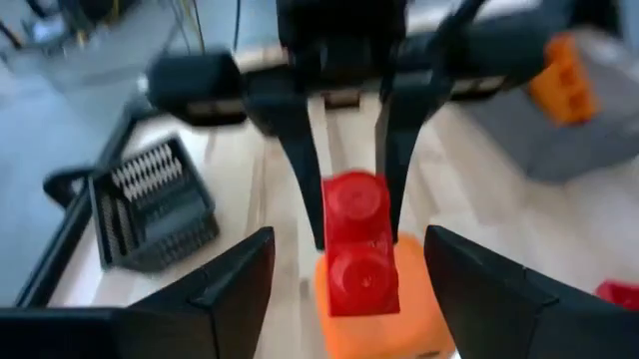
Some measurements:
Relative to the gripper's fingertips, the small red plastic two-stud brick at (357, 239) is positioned 0.00 metres to the right, 0.01 metres down and 0.02 metres forward.
